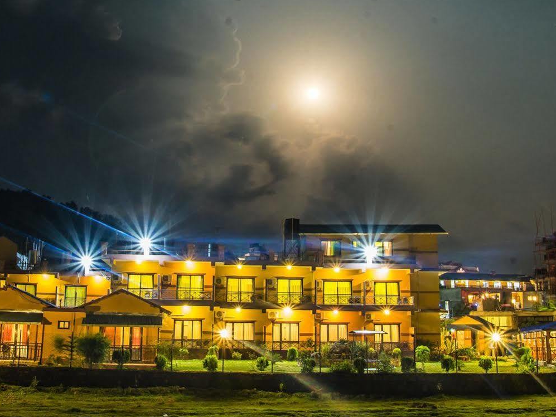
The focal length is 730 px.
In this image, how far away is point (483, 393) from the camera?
27.5 metres

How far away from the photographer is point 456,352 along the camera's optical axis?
118 feet

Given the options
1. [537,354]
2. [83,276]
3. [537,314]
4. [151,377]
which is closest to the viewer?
[151,377]

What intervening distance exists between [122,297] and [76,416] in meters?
16.3

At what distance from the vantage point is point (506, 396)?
1081 inches

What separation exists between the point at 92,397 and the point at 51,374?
245cm

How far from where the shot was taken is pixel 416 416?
22728mm

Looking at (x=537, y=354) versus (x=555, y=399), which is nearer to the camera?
(x=555, y=399)

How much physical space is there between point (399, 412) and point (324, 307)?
62.0 feet

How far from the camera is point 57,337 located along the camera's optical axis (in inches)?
1413

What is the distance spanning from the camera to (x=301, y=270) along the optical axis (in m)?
43.8

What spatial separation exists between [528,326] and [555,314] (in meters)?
13.3

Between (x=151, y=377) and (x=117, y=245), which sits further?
(x=117, y=245)

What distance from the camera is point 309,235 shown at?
47678 mm

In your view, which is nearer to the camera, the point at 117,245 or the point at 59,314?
the point at 59,314

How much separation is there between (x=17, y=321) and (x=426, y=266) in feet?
80.3

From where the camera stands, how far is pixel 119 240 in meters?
53.4

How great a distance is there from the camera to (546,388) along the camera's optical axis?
2799cm

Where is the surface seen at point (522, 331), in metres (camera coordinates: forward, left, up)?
(38.28, -12.22, -6.17)

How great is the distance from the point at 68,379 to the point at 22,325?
12.2 m

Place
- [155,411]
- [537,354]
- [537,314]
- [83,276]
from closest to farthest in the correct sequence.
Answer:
[155,411]
[537,354]
[83,276]
[537,314]

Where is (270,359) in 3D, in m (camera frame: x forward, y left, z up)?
(32.22, 0.36, -6.56)

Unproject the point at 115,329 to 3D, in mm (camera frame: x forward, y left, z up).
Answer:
(37484, 8401, -6244)
